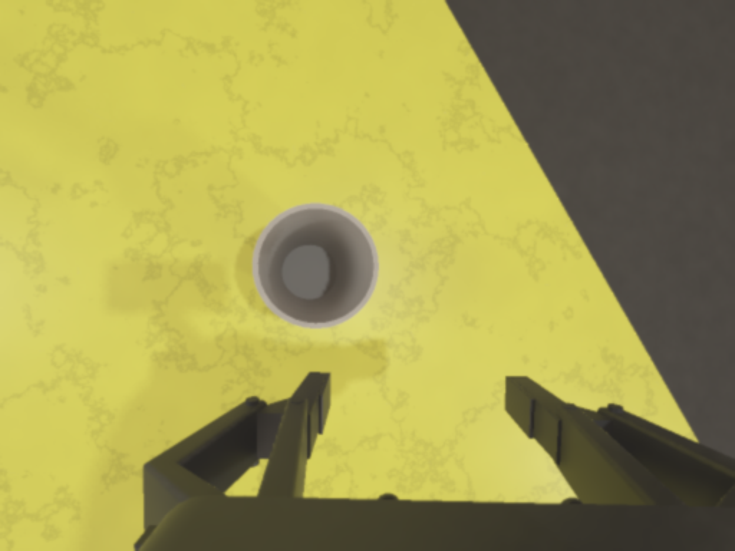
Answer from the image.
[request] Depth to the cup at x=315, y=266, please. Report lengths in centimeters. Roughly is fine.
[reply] Approximately 30 centimeters.
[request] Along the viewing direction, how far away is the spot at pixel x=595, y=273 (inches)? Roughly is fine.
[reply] Approximately 14 inches.
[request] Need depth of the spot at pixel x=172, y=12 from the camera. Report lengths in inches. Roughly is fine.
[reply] Approximately 11 inches.
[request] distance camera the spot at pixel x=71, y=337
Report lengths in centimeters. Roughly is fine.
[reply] Approximately 27 centimeters.
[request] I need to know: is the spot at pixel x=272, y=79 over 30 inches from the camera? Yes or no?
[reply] No.
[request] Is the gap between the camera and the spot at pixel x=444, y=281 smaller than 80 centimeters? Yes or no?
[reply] Yes.
